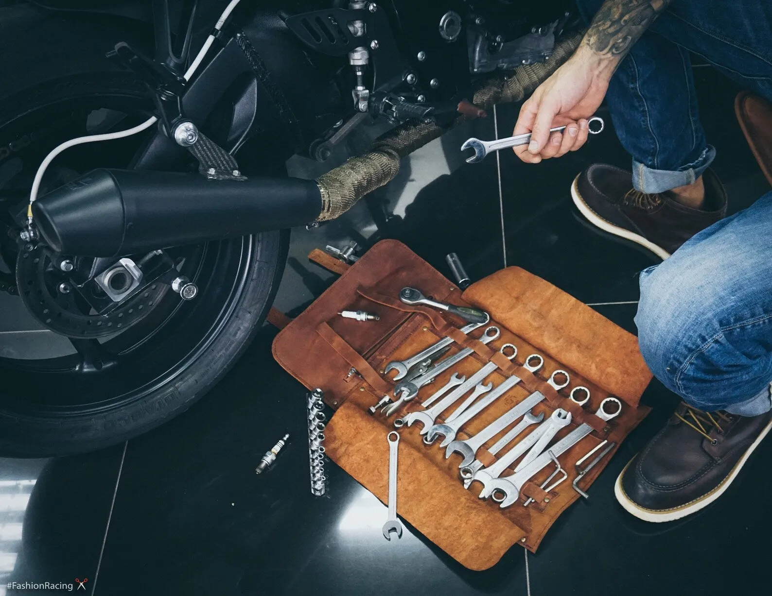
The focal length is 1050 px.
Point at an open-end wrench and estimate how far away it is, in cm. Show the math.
Position in the image: (515, 140)
Edge pixels: (461, 149), (603, 122)
Size in pixels = √((603 − 461)² + (149 − 122)²) = 145 px
Actual size ≈ 20.3 cm
Distance = focal length × actual size / size in pixels = 1050 × 20.3 / 145 = 147.0 cm
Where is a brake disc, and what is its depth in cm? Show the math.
Position in the image: (72, 301)
Edge pixels: (16, 280), (141, 318)
Size in pixels = √((141 − 16)² + (318 − 280)²) = 131 px
Actual size ≈ 19.3 cm
Distance = focal length × actual size / size in pixels = 1050 × 19.3 / 131 = 154.7 cm
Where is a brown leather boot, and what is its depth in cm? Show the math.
Position in the image: (644, 208)
Edge pixels: (571, 195), (715, 222)
Size in pixels = √((715 − 571)² + (222 − 195)²) = 147 px
Actual size ≈ 25.2 cm
Distance = focal length × actual size / size in pixels = 1050 × 25.2 / 147 = 180.0 cm
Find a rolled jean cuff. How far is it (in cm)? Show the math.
Position in the image: (670, 176)
Edge pixels: (632, 184), (714, 158)
Size in pixels = √((714 − 632)² + (184 − 158)²) = 86 px
Actual size ≈ 13.9 cm
Distance = focal length × actual size / size in pixels = 1050 × 13.9 / 86 = 169.7 cm
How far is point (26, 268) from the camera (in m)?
1.495
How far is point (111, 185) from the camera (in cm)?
136.2
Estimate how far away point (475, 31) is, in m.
1.644
